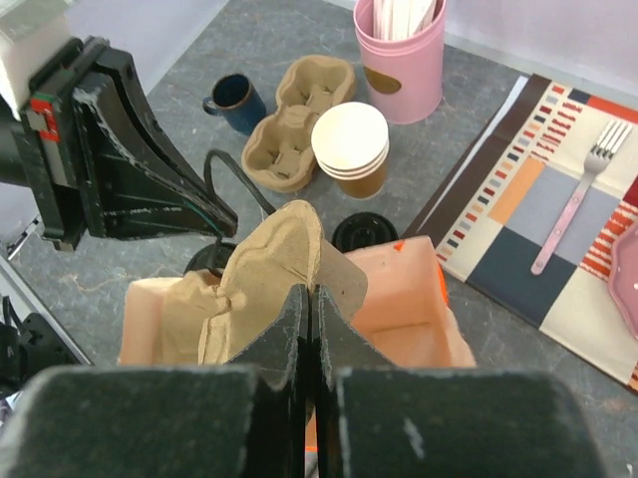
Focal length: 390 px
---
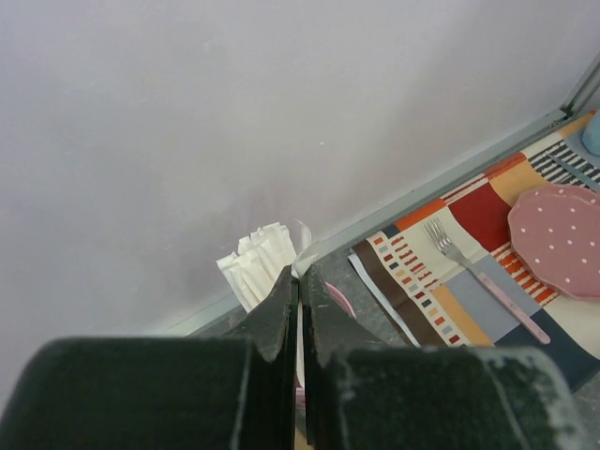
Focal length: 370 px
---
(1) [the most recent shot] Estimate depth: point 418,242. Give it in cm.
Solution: Roughly 55.0 centimetres.
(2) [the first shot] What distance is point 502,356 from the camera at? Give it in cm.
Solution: I'd estimate 43.8 centimetres.
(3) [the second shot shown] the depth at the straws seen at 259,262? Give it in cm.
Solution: Close to 31.8 centimetres.
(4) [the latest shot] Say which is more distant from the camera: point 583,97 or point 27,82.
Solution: Point 583,97, I'd say.
